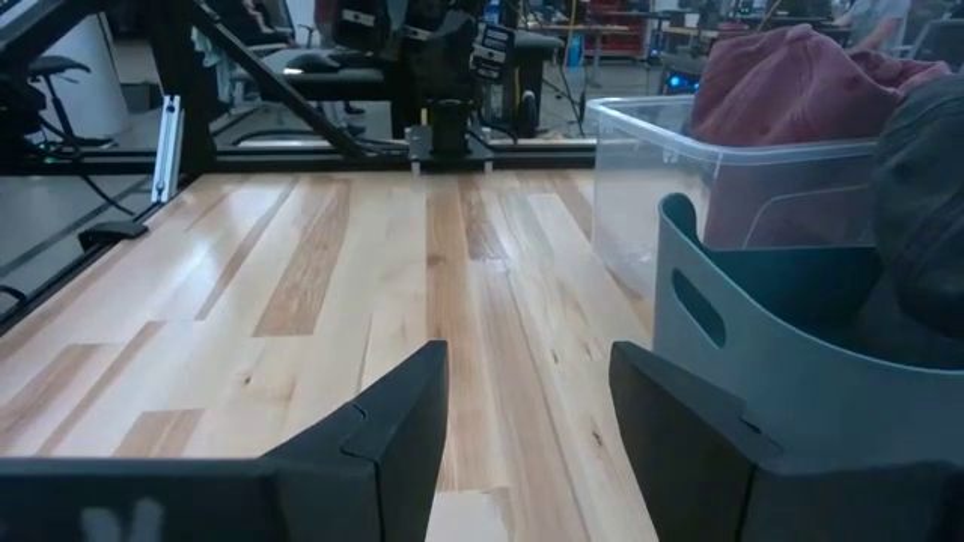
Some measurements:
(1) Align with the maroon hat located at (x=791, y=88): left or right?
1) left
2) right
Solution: 2
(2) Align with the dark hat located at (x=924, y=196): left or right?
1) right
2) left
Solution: 1
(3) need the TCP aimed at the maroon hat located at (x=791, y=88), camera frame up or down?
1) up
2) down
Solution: 1
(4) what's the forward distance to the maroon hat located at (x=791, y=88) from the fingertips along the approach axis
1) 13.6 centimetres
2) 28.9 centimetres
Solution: 2
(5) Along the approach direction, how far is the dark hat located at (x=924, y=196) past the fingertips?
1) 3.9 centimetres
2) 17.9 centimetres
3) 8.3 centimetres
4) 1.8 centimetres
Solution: 2
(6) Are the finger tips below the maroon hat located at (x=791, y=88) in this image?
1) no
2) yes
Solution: 2
